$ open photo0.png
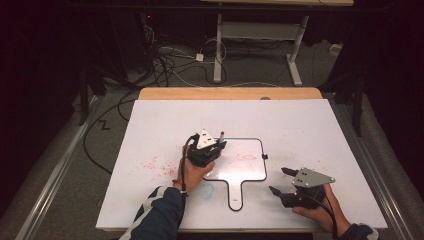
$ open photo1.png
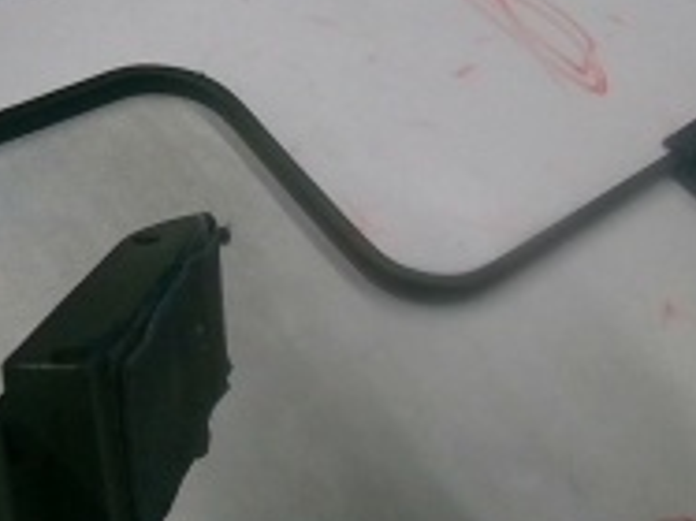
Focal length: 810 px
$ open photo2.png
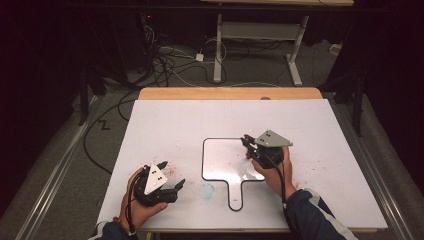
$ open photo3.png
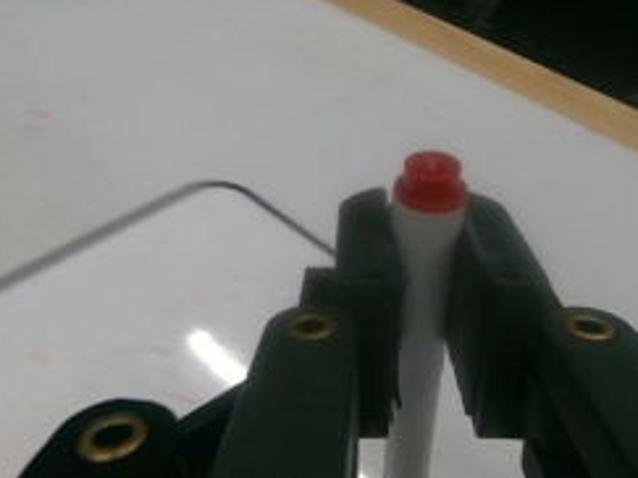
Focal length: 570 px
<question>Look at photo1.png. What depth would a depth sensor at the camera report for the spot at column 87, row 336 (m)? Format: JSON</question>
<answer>{"value_m": 0.073}</answer>
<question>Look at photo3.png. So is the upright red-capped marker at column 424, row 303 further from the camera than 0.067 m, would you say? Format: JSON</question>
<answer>{"value": true}</answer>
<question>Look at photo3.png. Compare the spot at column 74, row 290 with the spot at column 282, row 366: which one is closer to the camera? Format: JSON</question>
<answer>{"value": "spot at column 282, row 366"}</answer>
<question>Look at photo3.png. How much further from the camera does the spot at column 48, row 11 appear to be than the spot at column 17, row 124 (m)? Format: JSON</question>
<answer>{"value_m": 0.084}</answer>
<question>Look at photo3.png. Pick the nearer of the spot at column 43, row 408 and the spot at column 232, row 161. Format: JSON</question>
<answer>{"value": "spot at column 43, row 408"}</answer>
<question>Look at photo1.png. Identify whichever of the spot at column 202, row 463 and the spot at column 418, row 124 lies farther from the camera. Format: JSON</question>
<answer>{"value": "spot at column 418, row 124"}</answer>
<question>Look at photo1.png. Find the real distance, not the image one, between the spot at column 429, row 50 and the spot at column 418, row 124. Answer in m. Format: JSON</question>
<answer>{"value_m": 0.026}</answer>
